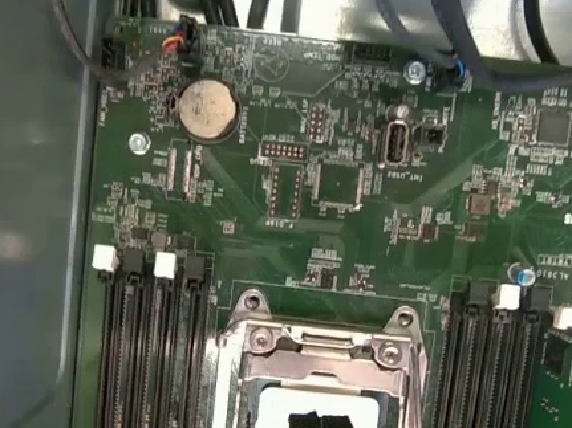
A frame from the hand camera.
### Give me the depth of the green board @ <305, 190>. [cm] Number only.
19.2

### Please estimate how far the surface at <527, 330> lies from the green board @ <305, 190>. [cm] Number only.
9.5

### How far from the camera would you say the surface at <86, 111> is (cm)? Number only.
18.8

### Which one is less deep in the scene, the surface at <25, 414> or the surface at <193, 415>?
surface at <25, 414>

